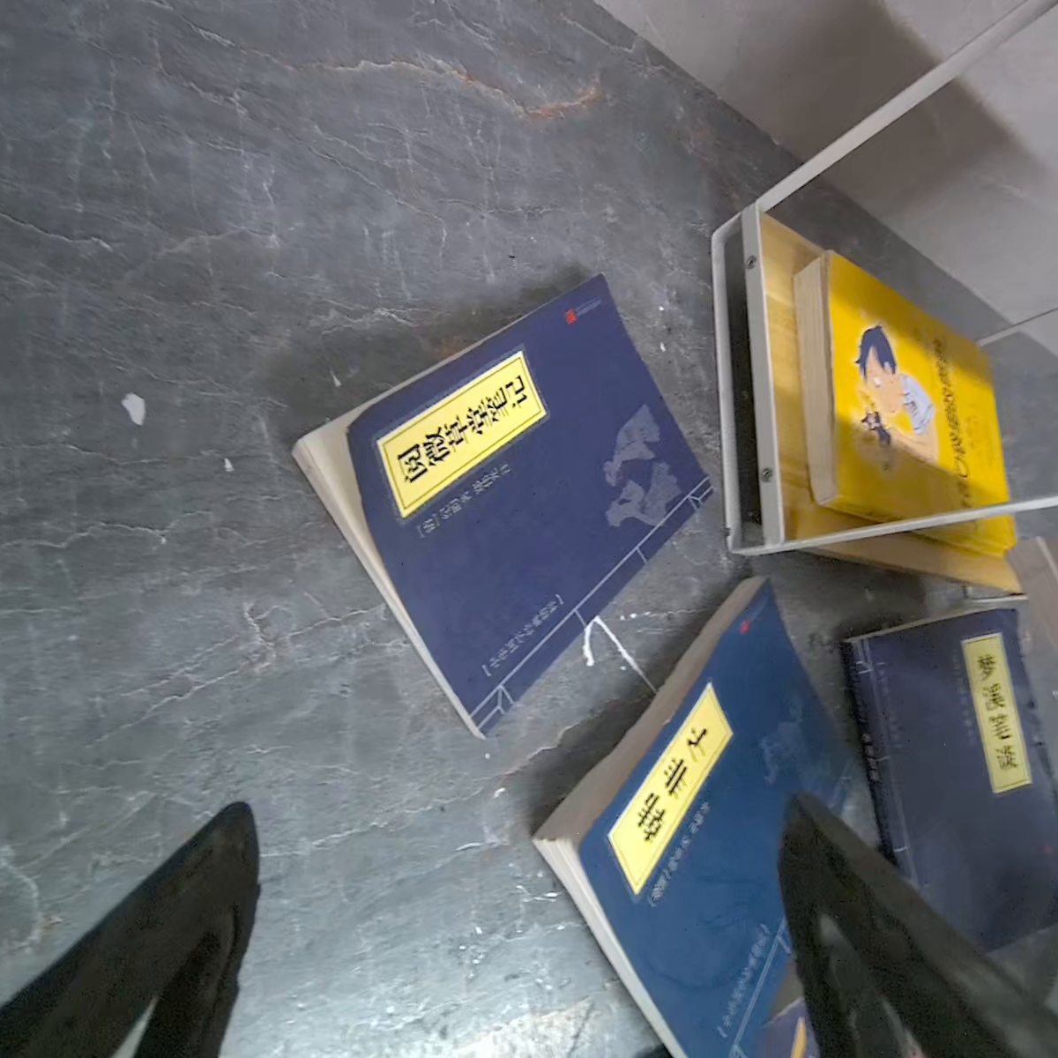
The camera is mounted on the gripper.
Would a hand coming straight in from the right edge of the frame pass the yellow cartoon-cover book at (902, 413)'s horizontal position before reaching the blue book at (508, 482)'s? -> Yes.
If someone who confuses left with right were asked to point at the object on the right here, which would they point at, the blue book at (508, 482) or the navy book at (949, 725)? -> The blue book.
